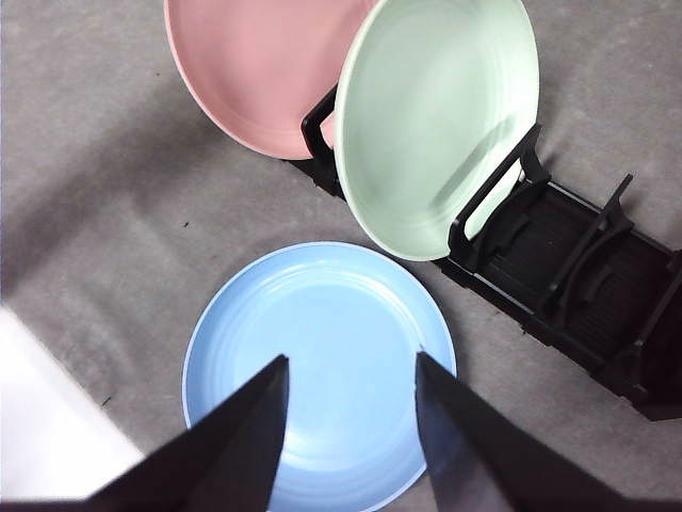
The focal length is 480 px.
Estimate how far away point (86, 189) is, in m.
0.46
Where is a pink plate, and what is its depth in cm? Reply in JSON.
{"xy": [257, 61], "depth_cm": 39.0}
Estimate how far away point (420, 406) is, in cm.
11.0
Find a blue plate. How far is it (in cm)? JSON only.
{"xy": [333, 306], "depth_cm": 38.8}
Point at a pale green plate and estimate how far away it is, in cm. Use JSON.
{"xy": [439, 85], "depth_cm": 34.8}
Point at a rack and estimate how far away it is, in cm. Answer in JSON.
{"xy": [588, 285], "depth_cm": 36.4}
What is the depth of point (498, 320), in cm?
37.7
